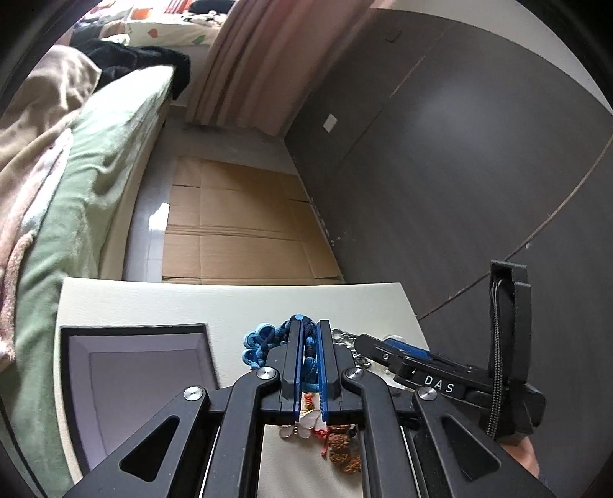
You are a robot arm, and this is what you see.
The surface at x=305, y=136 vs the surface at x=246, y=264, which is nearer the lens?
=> surface at x=246, y=264
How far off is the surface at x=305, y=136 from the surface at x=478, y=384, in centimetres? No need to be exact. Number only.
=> 143
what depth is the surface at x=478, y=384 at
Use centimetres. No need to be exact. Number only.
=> 10
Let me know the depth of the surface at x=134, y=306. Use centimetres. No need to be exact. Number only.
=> 16
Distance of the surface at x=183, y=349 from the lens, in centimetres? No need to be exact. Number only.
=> 13
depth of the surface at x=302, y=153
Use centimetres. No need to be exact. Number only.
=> 127
